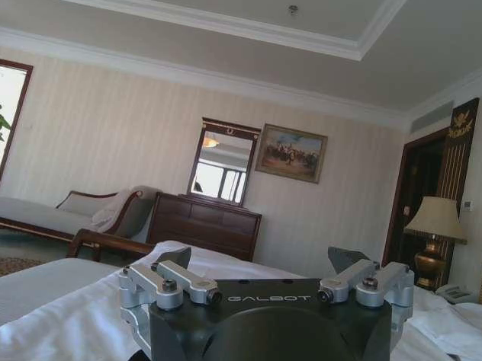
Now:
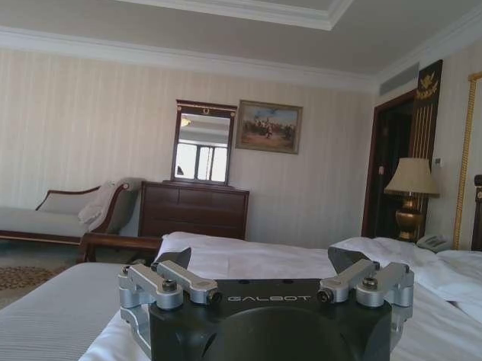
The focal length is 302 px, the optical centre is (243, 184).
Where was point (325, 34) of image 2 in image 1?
[354, 64]
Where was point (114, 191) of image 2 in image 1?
[128, 197]
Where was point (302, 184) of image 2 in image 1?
[319, 215]
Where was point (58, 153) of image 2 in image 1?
[85, 157]
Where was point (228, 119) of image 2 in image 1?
[251, 142]
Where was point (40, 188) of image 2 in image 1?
[63, 188]
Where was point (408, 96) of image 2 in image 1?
[440, 134]
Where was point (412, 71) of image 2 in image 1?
[446, 109]
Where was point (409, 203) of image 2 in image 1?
[431, 247]
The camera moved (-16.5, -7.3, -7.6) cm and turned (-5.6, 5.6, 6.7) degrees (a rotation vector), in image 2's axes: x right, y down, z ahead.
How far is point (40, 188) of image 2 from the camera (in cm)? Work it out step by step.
In image 1: (63, 188)
Lens distortion: small
With the camera's turn undone = (63, 188) rotated by (5.6, -5.6, -6.7) degrees = (21, 182)
Disparity in x = 21 - 40 = -19 px
Pixels from centre = 21 - 243 = -222 px
Depth = (focal length * move right - pixels from centre * move ahead) / disparity = (302 * (-16.5) - (-222) * (-7.6)) / (-19) = (-4983 - 1687.2) / (-19) = -6670.2 / (-19) = 351.1 cm
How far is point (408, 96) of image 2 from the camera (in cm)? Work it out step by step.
In image 1: (440, 134)
Lens distortion: small
With the camera's turn undone = (440, 134) rotated by (5.6, -5.6, -6.7) degrees = (396, 86)
Disparity in x = 396 - 408 = -12 px
Pixels from centre = 396 - 243 = 153 px
Depth = (focal length * move right - pixels from centre * move ahead) / disparity = (302 * (-16.5) - 153 * (-7.6)) / (-12) = (-4983 - (-1162.8)) / (-12) = -3820.2 / (-12) = 318.3 cm
